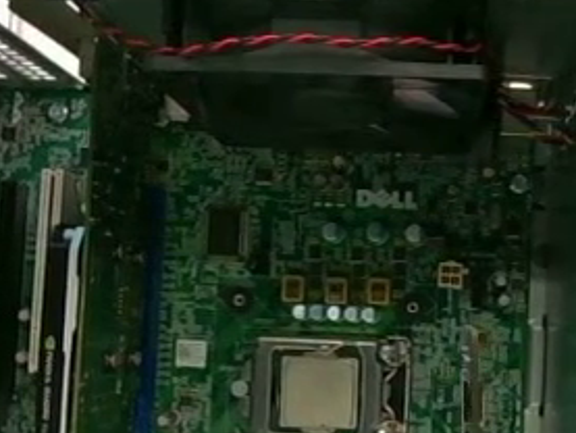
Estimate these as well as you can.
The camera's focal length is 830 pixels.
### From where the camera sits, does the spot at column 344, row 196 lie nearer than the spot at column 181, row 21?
No.

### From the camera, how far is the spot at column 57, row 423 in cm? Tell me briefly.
I'd say 29.4 cm.

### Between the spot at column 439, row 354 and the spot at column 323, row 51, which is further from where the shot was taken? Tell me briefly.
The spot at column 439, row 354 is more distant.

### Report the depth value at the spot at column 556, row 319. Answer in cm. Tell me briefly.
Roughly 31.8 cm.

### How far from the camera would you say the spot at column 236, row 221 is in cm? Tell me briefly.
Around 36.6 cm.

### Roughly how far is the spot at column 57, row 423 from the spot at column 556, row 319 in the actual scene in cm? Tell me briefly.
Just about 19.0 cm.

